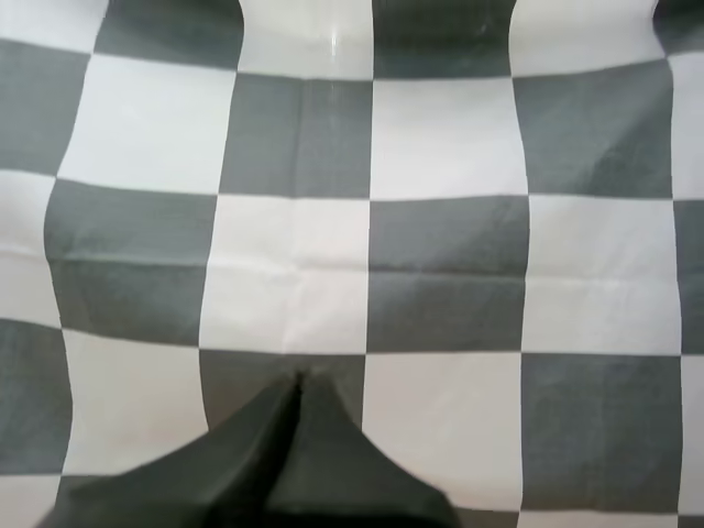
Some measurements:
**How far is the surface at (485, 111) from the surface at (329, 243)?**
Estimated: 21.4 cm.

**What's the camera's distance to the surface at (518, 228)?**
The depth is 41.8 cm.

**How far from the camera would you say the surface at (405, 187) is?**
About 42.6 cm.

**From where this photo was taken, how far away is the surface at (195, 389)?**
The camera is 41.2 cm from the surface at (195, 389).

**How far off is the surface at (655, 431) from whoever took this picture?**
41.5 cm from the camera.

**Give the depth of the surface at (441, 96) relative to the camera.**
Depth: 44.9 cm.

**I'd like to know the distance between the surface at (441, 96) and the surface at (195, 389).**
approx 39.1 cm

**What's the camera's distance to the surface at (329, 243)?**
It's about 41.7 cm away.

